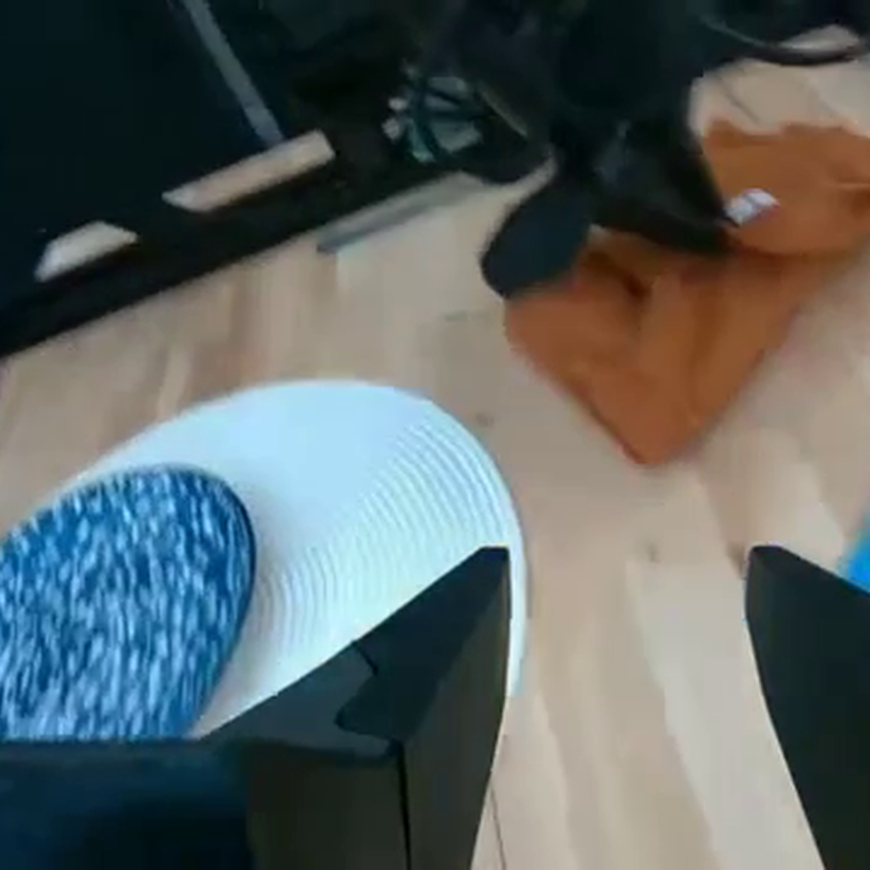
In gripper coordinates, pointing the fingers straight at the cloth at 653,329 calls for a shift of 4 centimeters to the right and 3 centimeters down.
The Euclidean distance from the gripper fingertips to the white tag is 36 centimeters.
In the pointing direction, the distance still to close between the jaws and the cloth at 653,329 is 29 centimeters.
